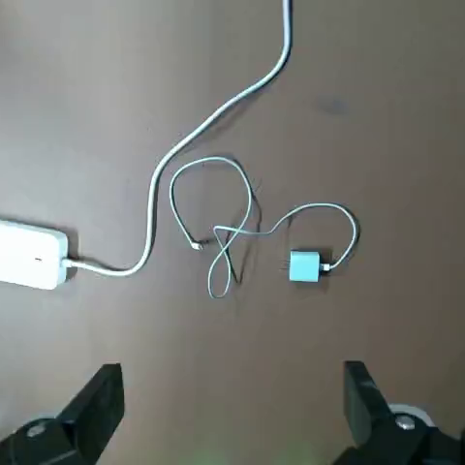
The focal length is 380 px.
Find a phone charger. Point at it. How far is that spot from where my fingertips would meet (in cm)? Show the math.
Where the fingertips would meet: at (236, 365), depth ≈ 15.6 cm
Phone charger: at (304, 267), depth ≈ 55.0 cm
Ahead = object depth - fingertip depth = 55.0 - 15.6 = 39.4 cm
Right of the fingertips ≈ 7.8 cm
Down from the fingertips ≈ -0.5 cm
Total distance = sqrt(ahead^2 + right^2 + down^2) = sqrt(39.4^2 + 7.8^2 + (-0.5)^2) = 40.2 cm
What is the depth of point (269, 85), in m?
0.519
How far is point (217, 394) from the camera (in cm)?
63.6
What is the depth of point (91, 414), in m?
0.113
